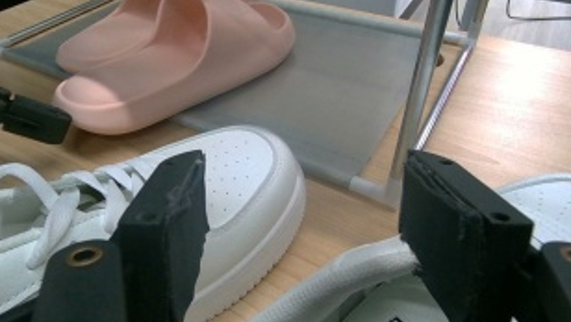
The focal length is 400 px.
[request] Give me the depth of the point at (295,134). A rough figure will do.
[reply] approximately 33 centimetres
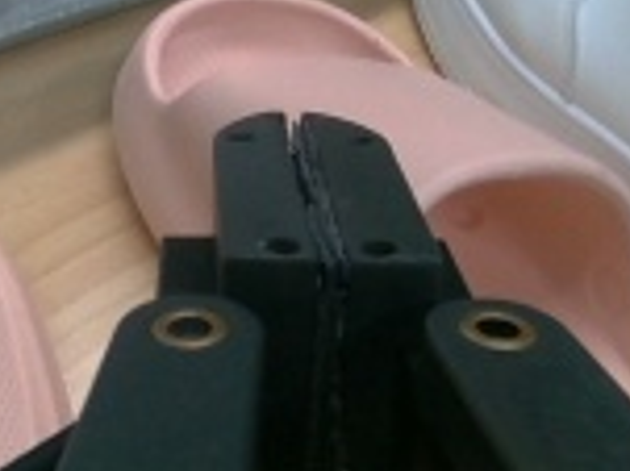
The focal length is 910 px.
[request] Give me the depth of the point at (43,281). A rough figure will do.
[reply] approximately 24 centimetres
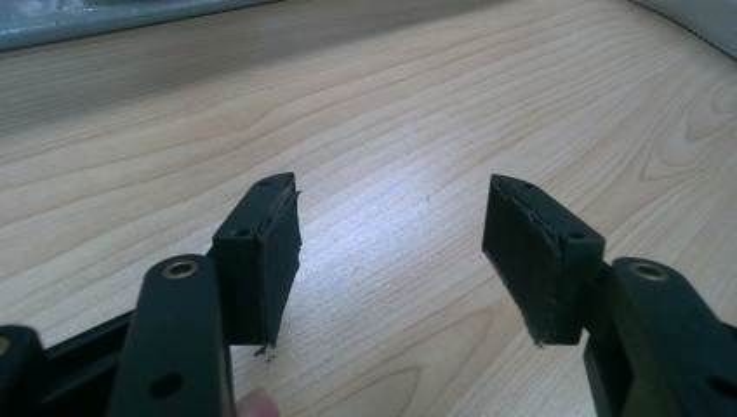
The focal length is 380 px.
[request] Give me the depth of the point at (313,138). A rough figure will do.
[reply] approximately 17 centimetres
